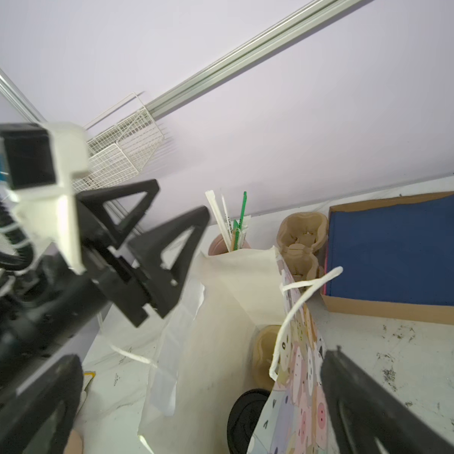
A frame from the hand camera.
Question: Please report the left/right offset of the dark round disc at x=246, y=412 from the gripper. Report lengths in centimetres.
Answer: right by 6.4 cm

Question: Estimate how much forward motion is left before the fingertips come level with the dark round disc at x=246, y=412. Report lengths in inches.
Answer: 5.0 in

